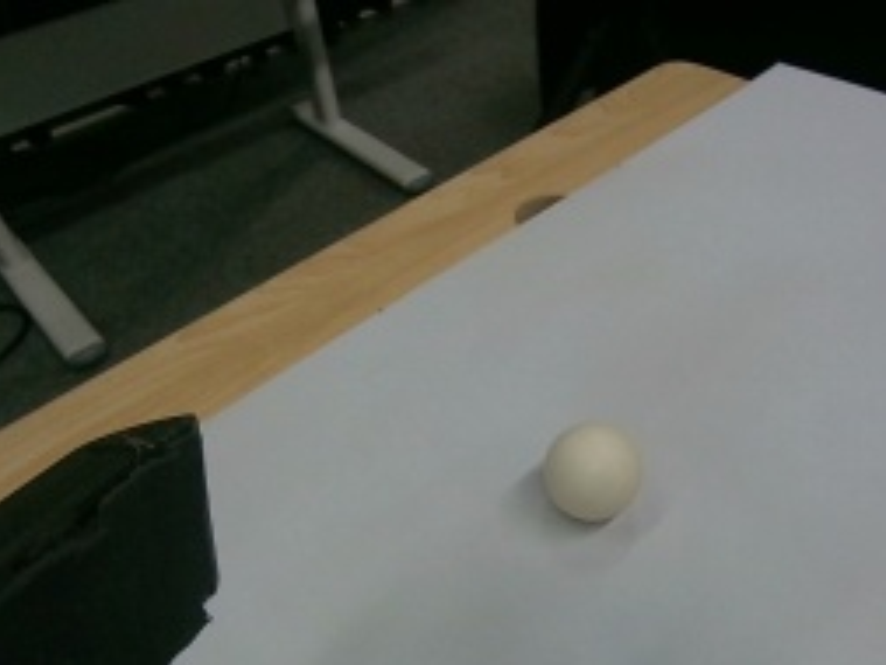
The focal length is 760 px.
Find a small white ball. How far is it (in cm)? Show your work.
Location: (593, 463)
Endpoints: (544, 472), (639, 472)
Size in pixels = 639 - 544 = 95 px
Physical size ≈ 3.8 cm
Distance = focal length × physical size / size in pixels = 760 × 3.8 / 95 = 30.4 cm
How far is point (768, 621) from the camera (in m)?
0.287
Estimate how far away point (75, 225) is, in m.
1.674
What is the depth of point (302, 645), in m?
0.290
